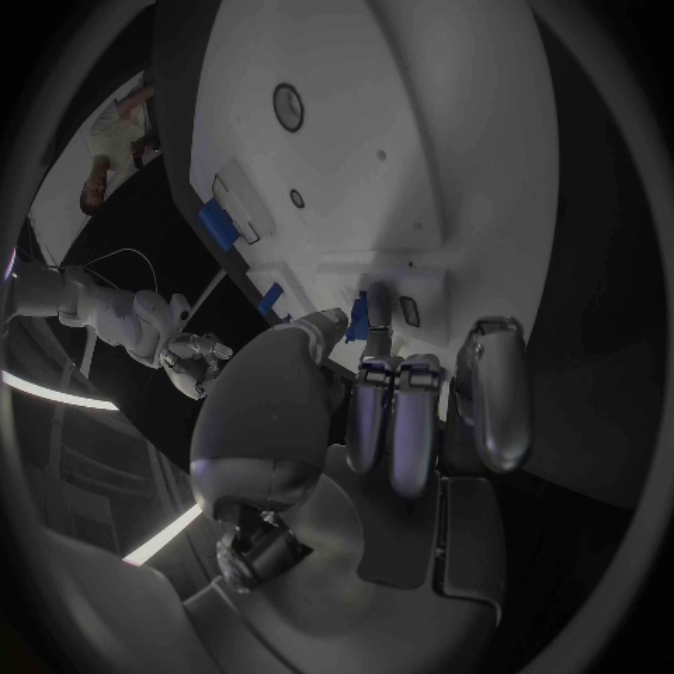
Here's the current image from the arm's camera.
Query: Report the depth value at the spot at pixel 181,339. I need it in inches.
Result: 10.6
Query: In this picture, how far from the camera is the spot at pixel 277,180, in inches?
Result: 4.5
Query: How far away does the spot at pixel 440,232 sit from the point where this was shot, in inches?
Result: 3.0
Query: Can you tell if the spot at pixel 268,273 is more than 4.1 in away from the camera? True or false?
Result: True.
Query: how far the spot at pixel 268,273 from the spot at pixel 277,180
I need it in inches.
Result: 5.6
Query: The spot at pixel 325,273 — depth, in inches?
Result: 6.5
